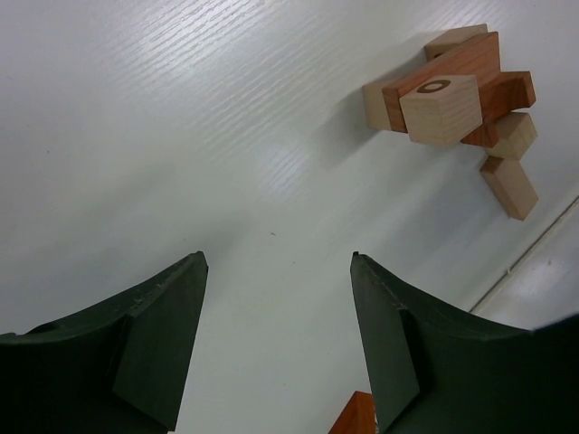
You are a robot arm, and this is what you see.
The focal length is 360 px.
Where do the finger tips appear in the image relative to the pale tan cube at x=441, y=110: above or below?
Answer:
below
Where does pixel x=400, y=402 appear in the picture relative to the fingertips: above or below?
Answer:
below
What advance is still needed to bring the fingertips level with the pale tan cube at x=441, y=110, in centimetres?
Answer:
8.1 cm
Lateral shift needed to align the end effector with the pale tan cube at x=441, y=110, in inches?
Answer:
right 3.4 in
